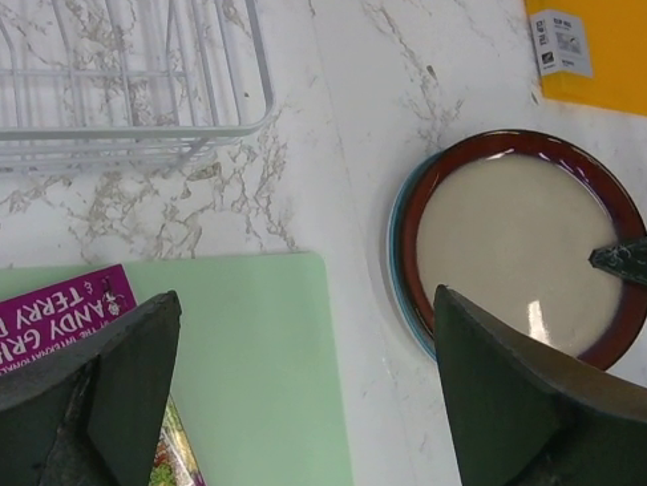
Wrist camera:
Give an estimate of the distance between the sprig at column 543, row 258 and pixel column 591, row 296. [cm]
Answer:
not in the image
What distance is pixel column 114, row 24 from the camera at? [cm]
Answer:
35.2
Give a pixel on the dark-red-rimmed beige plate, and its distance along the optical axis in cm.
Answer:
column 522, row 244, 41.9 centimeters
Does the photo show an orange folder? (Y/N)
Answer:
Y
